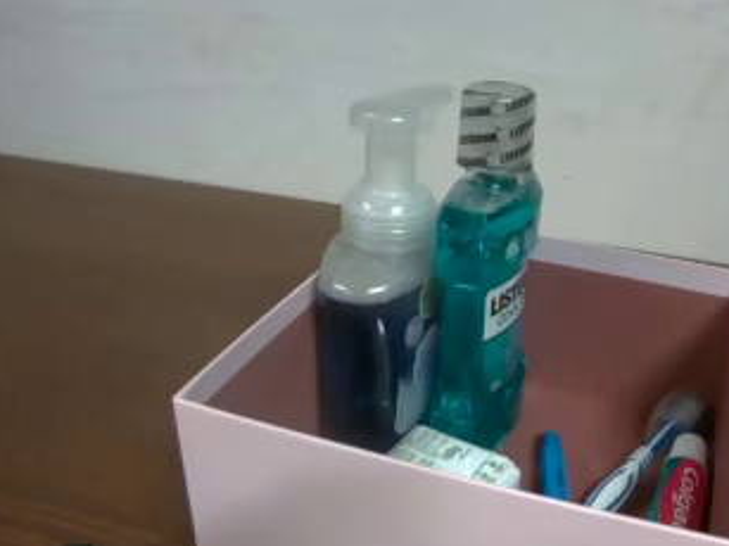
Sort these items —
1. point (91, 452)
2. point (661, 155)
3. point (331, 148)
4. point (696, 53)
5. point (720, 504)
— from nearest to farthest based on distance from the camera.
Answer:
point (720, 504)
point (91, 452)
point (696, 53)
point (661, 155)
point (331, 148)

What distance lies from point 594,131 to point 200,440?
42.0cm

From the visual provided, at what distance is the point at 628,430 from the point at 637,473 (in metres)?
0.05

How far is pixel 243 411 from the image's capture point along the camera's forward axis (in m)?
0.31

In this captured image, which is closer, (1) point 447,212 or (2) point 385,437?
(1) point 447,212

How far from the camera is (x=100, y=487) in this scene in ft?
1.21

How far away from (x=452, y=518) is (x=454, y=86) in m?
0.43

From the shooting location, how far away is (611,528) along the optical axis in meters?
0.21

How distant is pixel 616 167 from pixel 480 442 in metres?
0.31

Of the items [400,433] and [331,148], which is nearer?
[400,433]

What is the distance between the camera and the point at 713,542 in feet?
0.66

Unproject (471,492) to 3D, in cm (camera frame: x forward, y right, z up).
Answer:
(22.9, 3.3, -6.7)

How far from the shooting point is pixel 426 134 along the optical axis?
2.068ft

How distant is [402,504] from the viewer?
0.24 meters

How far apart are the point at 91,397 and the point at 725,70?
462mm

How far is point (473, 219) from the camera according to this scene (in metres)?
0.31

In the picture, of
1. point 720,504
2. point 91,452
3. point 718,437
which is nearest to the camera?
point 720,504

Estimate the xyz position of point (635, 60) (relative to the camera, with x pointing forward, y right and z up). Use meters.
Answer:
(0.546, 0.198, 0.156)

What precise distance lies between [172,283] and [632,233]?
1.149 ft

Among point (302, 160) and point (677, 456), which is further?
point (302, 160)

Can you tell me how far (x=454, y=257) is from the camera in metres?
0.32

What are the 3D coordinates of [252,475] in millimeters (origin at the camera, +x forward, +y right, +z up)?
(267, -37, -69)

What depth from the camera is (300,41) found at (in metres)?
0.64
